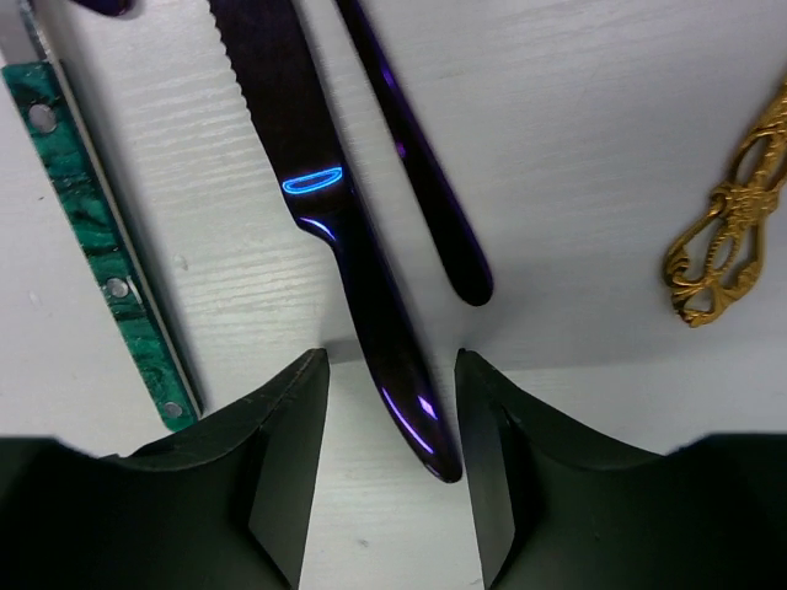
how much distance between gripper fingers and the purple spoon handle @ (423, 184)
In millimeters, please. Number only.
55
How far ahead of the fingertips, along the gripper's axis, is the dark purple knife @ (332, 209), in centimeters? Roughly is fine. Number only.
2
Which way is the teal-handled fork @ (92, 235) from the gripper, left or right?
left
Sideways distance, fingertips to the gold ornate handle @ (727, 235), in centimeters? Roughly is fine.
9 to the right
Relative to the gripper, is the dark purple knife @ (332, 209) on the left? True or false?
true
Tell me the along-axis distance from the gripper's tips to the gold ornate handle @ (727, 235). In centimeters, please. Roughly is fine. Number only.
1
